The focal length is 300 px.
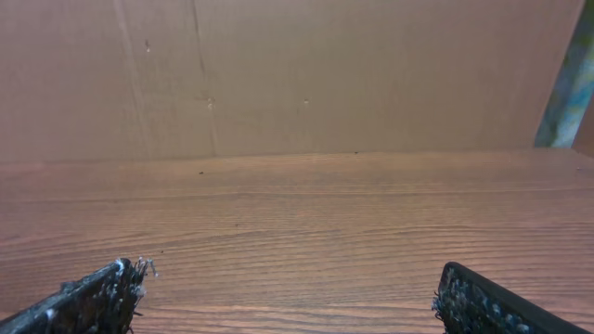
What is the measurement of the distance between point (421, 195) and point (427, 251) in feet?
0.443

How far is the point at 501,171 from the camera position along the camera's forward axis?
0.535m

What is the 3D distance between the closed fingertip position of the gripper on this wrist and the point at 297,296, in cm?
23.7

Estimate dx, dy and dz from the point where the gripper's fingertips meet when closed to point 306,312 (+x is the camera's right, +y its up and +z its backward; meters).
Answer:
(0.012, -0.109, -0.198)

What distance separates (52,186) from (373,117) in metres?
0.625

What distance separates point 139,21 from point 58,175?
0.346m

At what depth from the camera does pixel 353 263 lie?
0.349 metres

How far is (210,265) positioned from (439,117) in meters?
0.511

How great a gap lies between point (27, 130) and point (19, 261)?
39.2cm

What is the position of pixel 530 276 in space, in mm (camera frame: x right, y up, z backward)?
(254, -119, -320)

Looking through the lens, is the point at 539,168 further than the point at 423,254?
Yes

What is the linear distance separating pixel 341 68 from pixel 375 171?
0.669 feet

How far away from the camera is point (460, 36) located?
1.764ft

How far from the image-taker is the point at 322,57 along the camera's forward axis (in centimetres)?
56.0

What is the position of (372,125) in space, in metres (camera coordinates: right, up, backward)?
(0.160, 0.081, -0.614)

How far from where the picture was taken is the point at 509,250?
13.95 inches

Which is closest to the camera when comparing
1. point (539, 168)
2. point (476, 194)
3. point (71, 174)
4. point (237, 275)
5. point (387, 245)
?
point (237, 275)

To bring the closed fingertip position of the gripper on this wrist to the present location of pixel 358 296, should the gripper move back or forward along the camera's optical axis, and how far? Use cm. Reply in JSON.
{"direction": "forward", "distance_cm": 21.1}

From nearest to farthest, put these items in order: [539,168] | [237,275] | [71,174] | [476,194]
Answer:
[237,275] < [476,194] < [539,168] < [71,174]

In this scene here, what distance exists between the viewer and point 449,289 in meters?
0.089

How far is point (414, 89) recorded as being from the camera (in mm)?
581

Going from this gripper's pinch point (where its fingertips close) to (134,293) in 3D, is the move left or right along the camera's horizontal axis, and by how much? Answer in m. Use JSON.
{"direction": "left", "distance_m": 0.047}

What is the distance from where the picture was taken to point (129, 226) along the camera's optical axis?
43.0 centimetres

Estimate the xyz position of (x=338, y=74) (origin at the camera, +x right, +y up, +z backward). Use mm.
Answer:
(84, 173, -572)

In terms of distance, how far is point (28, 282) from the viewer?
0.342 meters

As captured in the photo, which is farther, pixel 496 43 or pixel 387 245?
pixel 496 43

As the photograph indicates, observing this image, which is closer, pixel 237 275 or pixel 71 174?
pixel 237 275
